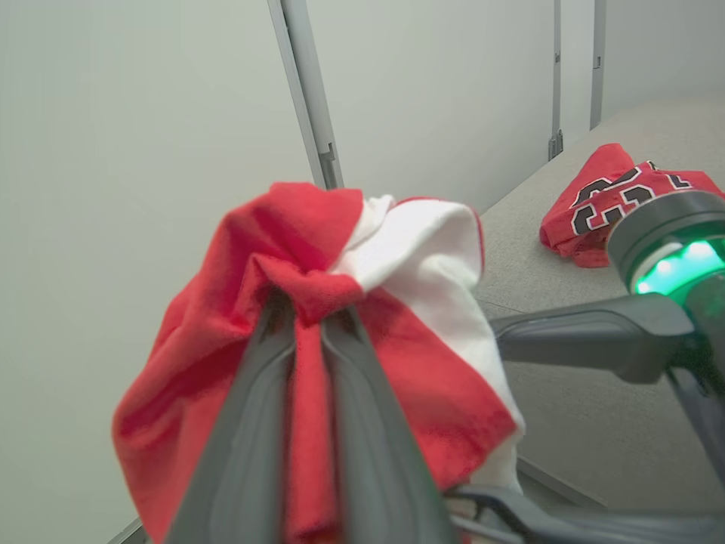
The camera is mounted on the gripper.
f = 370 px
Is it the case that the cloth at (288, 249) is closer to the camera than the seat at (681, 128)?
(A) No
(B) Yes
(B)
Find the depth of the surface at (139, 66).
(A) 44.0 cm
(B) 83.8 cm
(A)
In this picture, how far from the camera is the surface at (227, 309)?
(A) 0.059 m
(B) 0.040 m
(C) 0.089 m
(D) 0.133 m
(C)
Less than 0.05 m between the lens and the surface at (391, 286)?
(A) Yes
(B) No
(B)
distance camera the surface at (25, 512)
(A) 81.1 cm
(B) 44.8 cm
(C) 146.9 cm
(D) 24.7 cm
(B)
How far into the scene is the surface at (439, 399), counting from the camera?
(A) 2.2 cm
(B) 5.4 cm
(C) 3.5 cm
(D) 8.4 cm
(D)
